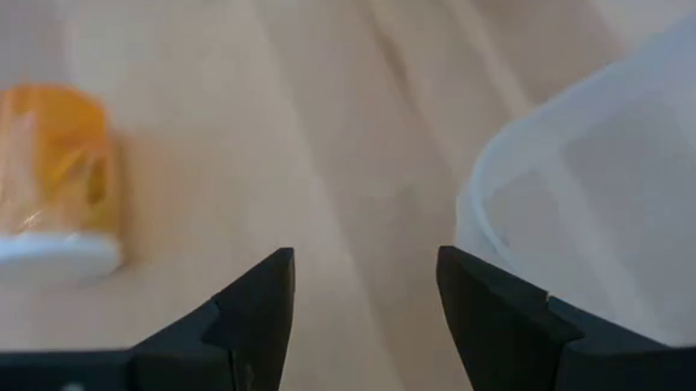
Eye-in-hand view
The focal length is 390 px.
Input: Please tell me the depth of the surface at <137, 325> as seen from the camera. No need to be exact. Tell me briefly.
Output: It's roughly 0.15 m from the lens.
Input: what depth is the surface at <485, 295> at
No need to be exact. Tell me briefly.
Output: Somewhere near 0.08 m.
Input: Which one is less deep in the scene, the translucent orange bottle at pixel <41, 182> or the surface at <153, 72>? Tell me briefly.
Output: The translucent orange bottle at pixel <41, 182>, I think.
Input: Between the surface at <485, 295> and the surface at <33, 172>, how far is it? No need to be exact. Tell me briefly.
Output: Close to 0.15 m.
